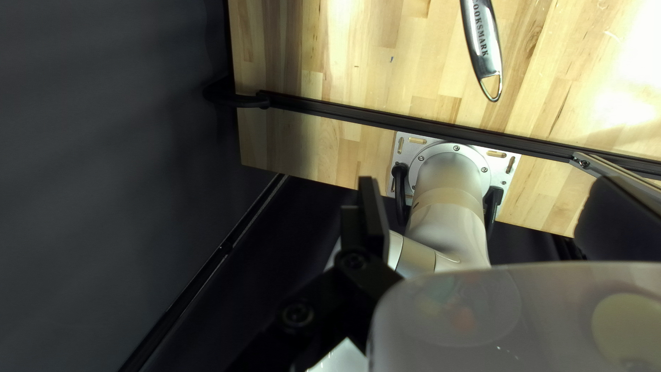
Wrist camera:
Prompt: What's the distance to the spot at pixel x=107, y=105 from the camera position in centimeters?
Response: 47.4 cm

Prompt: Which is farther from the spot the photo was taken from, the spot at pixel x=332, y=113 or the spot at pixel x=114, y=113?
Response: The spot at pixel x=332, y=113

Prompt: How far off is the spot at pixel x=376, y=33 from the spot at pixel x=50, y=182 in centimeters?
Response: 45.1 cm

